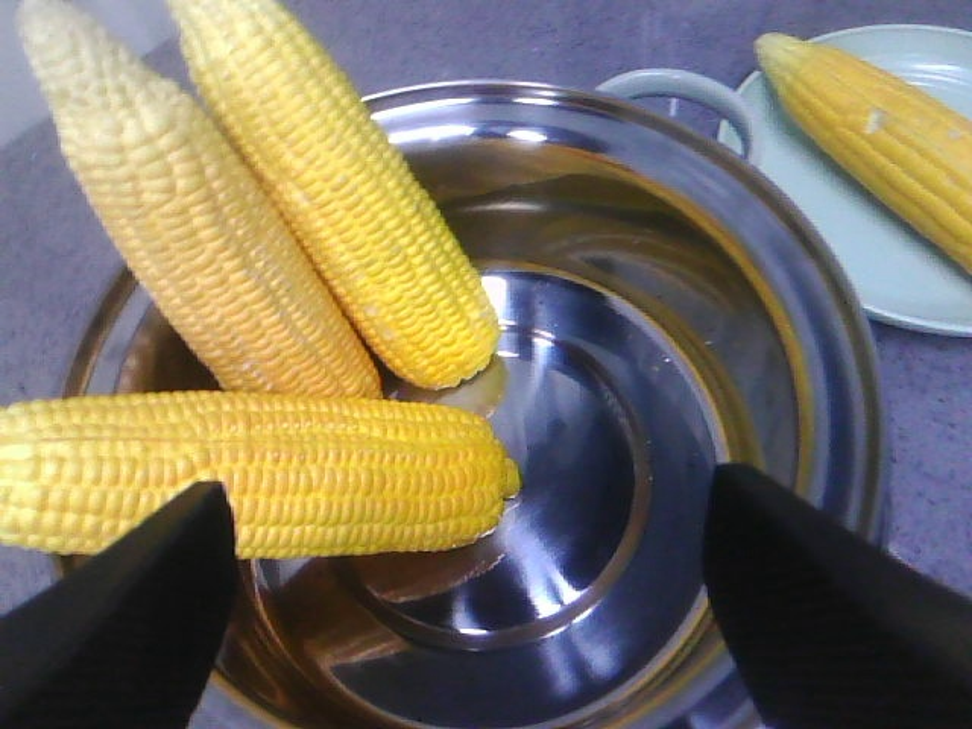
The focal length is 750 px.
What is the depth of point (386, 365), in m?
0.30
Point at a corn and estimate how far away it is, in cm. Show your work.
Position in the image: (184, 208)
Edges: (120, 253), (246, 168)
Size in the image = sqrt((246 - 120)^2 + (253 - 168)^2) = 152 px
Actual size: about 4.4 cm
Depth = focal length * actual size / size in the image = 750 * 4.4 / 152 = 21.7 cm
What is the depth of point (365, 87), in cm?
49.8
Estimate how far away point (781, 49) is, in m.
0.40
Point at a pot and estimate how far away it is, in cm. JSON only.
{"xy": [687, 334], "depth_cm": 29.2}
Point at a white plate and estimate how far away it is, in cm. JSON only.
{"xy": [905, 284], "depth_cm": 36.2}
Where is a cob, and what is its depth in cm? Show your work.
Position in the image: (322, 474)
Edges: (259, 394), (259, 556)
Size in the image = 556 - 394 = 162 px
Actual size: about 4.6 cm
Depth = focal length * actual size / size in the image = 750 * 4.6 / 162 = 21.3 cm
